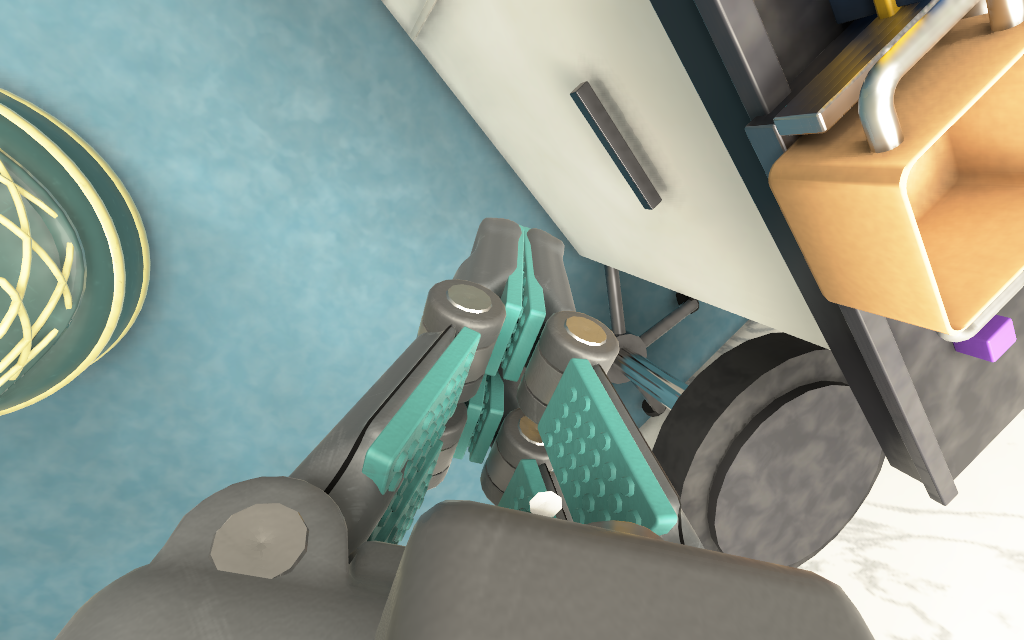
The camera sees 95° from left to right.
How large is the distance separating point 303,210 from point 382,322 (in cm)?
30.0

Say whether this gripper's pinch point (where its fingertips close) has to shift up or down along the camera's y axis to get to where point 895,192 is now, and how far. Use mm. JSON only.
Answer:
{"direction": "up", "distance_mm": 56}

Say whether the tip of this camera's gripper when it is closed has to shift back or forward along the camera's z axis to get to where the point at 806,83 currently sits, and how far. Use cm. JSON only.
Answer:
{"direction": "forward", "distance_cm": 12.4}

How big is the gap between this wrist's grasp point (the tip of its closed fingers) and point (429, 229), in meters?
0.996

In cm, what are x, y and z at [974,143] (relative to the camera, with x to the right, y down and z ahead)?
(27.5, -10.5, 27.9)

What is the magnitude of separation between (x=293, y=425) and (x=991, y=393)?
1204 millimetres

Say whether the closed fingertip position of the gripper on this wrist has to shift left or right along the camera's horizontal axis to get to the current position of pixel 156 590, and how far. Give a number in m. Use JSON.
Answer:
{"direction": "left", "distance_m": 0.024}

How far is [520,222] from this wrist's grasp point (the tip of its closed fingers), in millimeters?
1050

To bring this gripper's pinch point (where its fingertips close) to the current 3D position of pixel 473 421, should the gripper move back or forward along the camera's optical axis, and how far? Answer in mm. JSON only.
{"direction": "back", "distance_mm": 20}

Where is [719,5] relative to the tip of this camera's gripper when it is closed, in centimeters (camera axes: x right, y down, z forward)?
(10.9, -15.9, 10.0)

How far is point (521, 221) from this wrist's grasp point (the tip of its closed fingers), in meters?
1.050

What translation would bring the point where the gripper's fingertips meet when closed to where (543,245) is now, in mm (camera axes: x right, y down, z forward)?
(13, -21, -10)

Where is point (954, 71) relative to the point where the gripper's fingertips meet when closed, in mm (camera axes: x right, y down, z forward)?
(205, -114, 78)

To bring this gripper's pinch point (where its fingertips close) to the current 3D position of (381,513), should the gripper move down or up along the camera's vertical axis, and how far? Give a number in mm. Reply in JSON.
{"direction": "down", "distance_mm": 24}

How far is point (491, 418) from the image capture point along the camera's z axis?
11.5 cm

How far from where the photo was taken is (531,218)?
1.163 m

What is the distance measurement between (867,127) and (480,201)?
0.954 metres

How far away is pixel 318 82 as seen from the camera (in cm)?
93.6

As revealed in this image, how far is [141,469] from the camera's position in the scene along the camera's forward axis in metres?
1.043

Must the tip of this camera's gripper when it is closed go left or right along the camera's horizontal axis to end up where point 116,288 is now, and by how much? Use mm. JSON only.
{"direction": "left", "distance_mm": 669}
